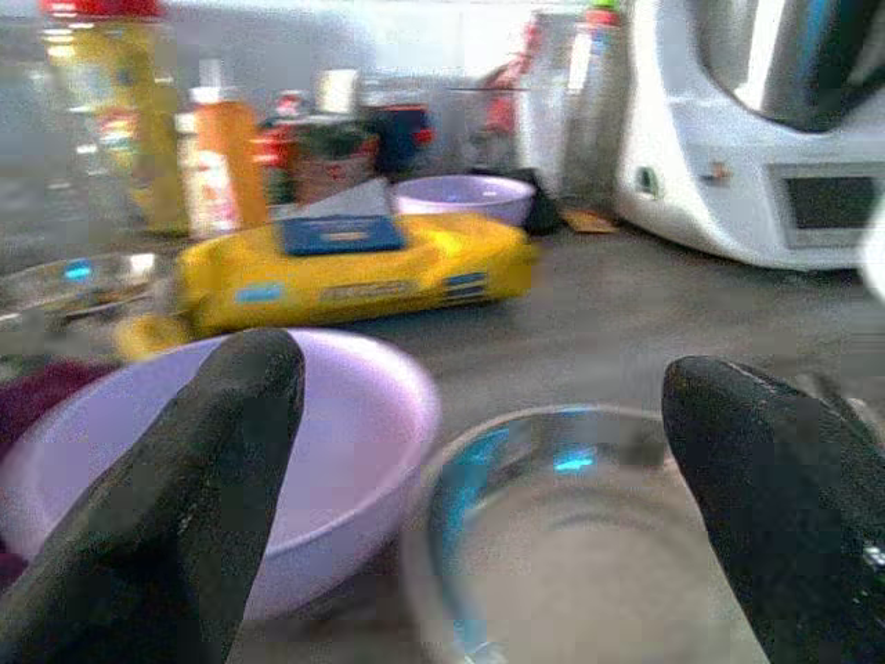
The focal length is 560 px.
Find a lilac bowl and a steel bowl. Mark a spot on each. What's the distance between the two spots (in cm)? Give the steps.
Lilac bowl: pixel (465, 187), depth ≈ 60.6 cm
Steel bowl: pixel (557, 547), depth ≈ 21.8 cm
Gap in the image plane ≈ 23.9 cm
Depth gap = 60.6 − 21.8 = 38.8 cm
Total distance = √(gap in the image plane² + depth gap²) = √(23.9² + 38.8²) = 45.6 cm
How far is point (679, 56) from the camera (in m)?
0.543
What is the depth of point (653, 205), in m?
0.564
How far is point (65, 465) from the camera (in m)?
0.184
